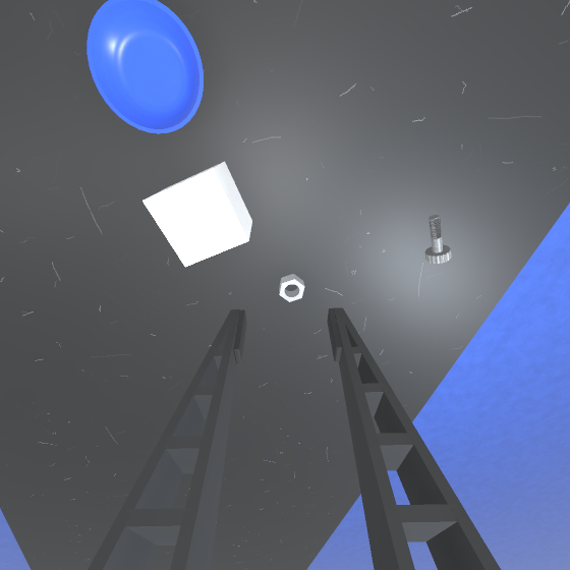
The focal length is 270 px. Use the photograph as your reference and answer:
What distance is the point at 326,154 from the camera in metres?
0.248

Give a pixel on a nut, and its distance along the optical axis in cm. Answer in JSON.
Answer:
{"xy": [294, 293], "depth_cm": 30.8}

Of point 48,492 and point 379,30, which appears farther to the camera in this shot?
point 48,492

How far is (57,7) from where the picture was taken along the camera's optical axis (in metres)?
0.193

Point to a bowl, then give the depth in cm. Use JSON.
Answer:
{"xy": [146, 64], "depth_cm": 20.7}

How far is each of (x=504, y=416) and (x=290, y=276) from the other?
1.867 meters

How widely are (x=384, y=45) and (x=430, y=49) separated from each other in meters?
0.037

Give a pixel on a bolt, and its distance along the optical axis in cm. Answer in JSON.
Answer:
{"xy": [437, 247], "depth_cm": 28.1}

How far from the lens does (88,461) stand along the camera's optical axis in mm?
451

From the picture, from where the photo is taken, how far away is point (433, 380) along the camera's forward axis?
40.1cm

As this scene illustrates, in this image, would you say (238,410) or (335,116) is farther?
(238,410)

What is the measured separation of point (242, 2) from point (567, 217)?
1.287 meters

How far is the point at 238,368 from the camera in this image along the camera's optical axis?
36.9cm

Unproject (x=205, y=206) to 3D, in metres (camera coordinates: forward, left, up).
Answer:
(0.206, 0.061, 0.060)

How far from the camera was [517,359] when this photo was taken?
1301 mm

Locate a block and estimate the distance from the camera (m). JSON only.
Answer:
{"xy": [202, 215], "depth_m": 0.210}

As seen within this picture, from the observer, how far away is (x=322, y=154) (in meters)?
0.247

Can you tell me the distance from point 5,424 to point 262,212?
0.491 meters

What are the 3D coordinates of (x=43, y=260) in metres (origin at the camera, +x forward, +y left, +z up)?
(0.281, 0.249, 0.026)

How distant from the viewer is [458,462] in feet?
5.642

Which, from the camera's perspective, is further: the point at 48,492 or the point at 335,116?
the point at 48,492
